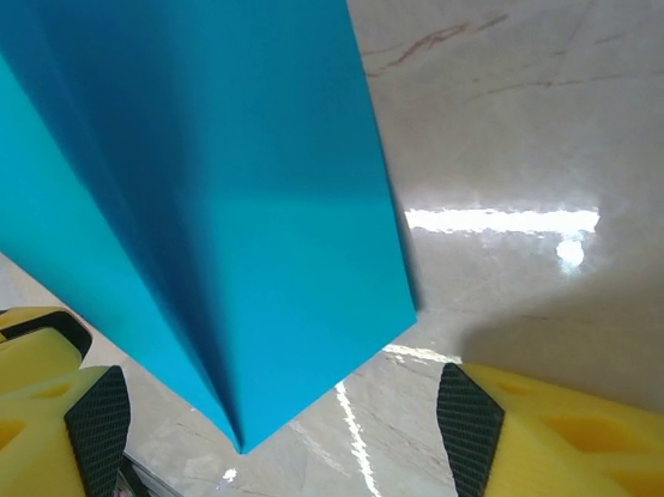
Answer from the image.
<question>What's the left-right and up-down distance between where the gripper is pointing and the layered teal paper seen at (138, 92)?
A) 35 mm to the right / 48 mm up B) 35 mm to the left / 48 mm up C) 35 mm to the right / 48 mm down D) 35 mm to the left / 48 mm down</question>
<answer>B) 35 mm to the left / 48 mm up</answer>
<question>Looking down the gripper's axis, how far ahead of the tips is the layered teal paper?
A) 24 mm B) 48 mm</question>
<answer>B) 48 mm</answer>
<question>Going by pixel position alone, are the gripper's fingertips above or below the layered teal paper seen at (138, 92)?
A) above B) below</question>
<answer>B) below</answer>
